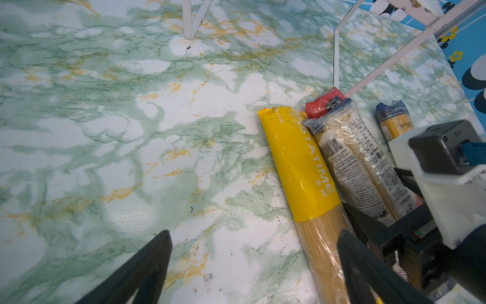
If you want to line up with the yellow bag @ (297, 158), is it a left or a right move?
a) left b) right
b
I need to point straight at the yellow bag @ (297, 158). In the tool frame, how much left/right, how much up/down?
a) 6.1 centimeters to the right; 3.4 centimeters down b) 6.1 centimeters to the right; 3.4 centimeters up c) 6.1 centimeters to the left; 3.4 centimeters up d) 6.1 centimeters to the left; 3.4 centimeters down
a
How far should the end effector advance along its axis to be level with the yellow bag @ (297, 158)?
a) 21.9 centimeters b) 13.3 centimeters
b
